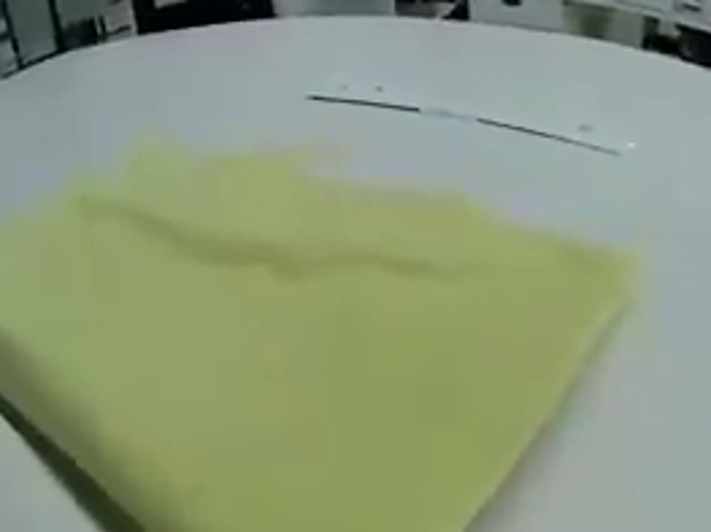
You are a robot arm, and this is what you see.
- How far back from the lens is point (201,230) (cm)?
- It's 28.9 cm away.
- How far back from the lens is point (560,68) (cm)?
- It's 65.0 cm away.
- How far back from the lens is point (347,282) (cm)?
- It's 23.2 cm away.
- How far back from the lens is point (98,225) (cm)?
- It's 31.5 cm away.
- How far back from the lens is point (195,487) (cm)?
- It's 14.6 cm away.
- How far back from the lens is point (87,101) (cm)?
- It's 75.1 cm away.
